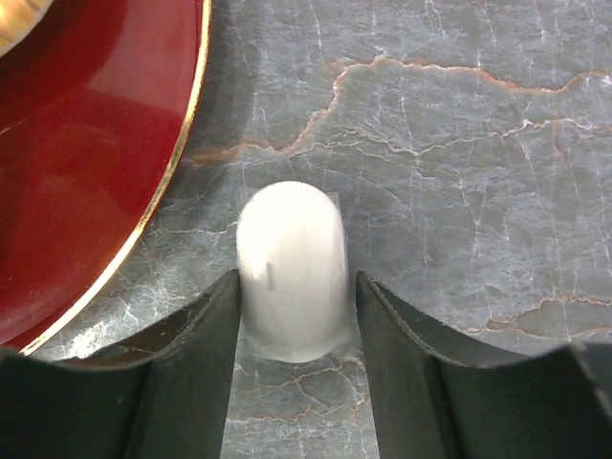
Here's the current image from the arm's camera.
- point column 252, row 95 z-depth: 15.3 cm.
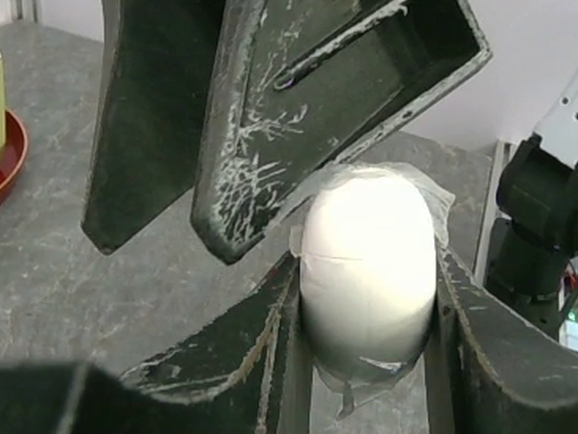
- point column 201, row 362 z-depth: 8.4 cm.
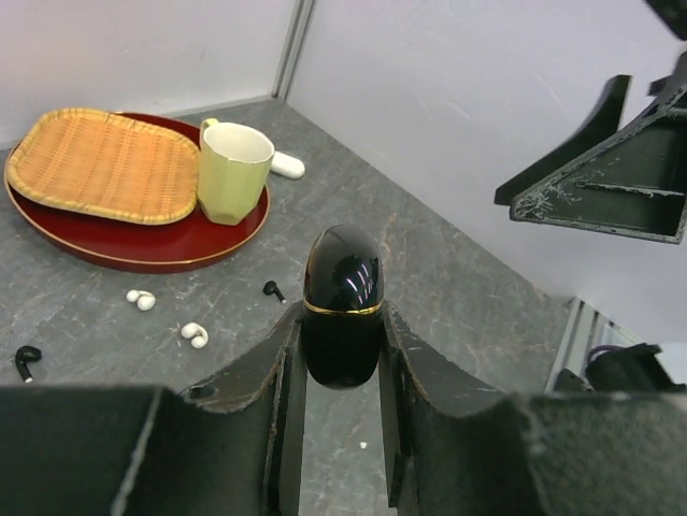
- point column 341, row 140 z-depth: 89.3 cm.
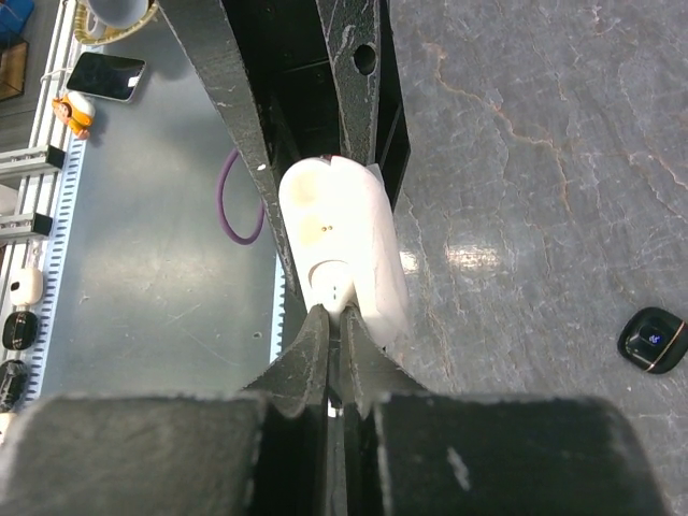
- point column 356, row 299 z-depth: 14.4 cm.
